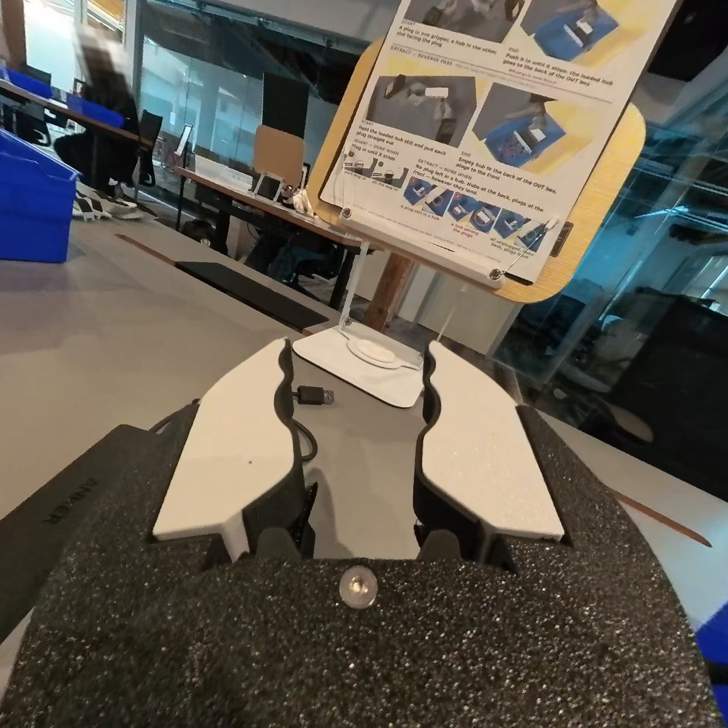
Q: Determine the distance from the surface at (183, 113) to the surface at (337, 6). In metres, please.
A: about 2.45 m
Q: Which one is more distant from the lens: the surface at (9, 151) or the surface at (201, 67)?
A: the surface at (201, 67)
Q: Is the camera more than 3 m away from the surface at (183, 113)?
A: yes
Q: I'm wondering how far the surface at (171, 21) is from the surface at (309, 335). In metres, please.
A: about 6.07 m
Q: Find the real distance, not the image one, between the surface at (201, 67) and the surface at (9, 151). In metres, please.
A: about 5.35 m
